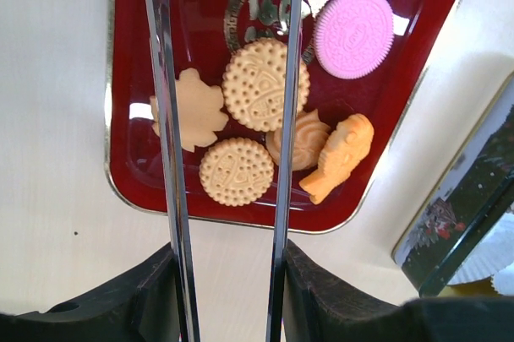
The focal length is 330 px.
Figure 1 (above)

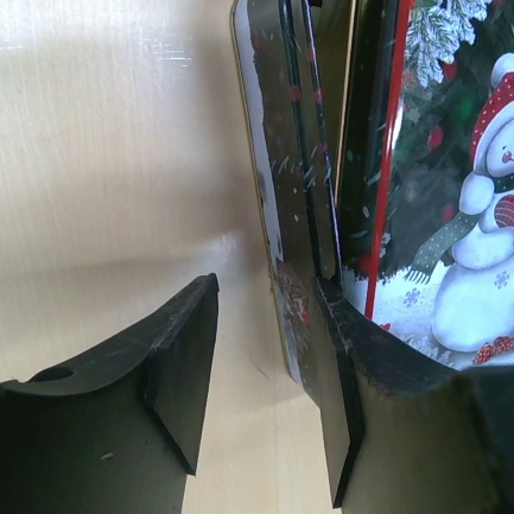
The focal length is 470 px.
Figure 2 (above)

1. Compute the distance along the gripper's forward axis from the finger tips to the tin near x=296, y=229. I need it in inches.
0.6 in
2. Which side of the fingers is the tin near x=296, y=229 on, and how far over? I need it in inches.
0.4 in right
